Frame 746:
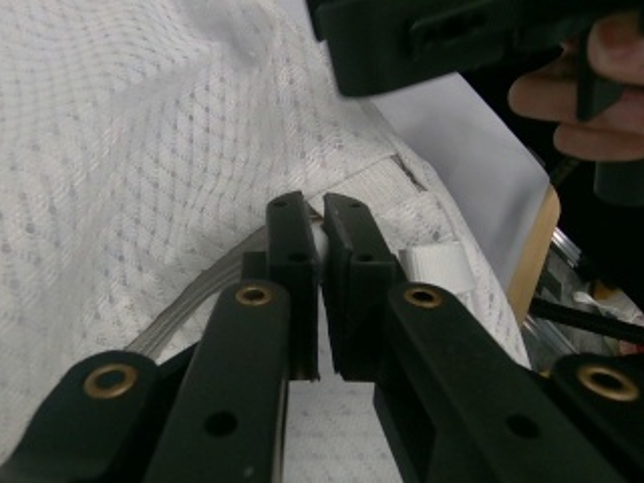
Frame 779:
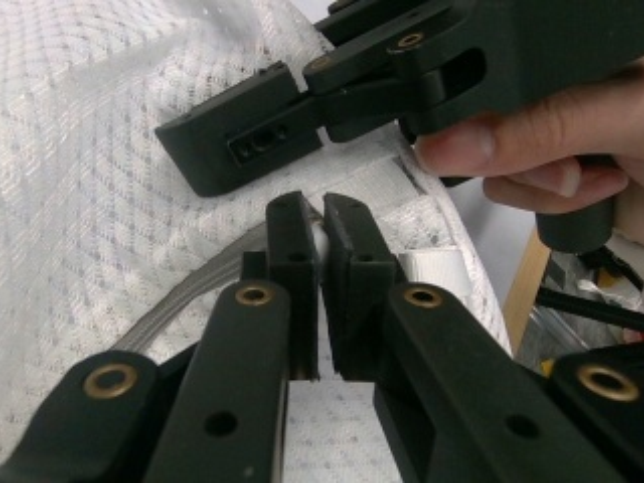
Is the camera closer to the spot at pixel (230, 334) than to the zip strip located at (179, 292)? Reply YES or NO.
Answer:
YES
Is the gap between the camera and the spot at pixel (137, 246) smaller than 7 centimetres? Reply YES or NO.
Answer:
NO
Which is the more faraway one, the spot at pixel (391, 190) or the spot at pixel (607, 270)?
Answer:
spot at pixel (607, 270)
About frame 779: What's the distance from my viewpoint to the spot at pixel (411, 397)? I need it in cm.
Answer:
7.4
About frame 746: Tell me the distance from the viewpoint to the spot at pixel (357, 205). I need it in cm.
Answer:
10.4
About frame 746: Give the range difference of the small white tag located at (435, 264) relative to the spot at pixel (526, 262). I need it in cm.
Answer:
-18.2
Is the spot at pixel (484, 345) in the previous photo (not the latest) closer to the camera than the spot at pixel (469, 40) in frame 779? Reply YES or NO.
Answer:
YES
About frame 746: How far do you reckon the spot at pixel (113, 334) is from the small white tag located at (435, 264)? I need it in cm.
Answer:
9.1
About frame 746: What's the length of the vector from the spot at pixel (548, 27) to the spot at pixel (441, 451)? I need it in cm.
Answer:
11.6
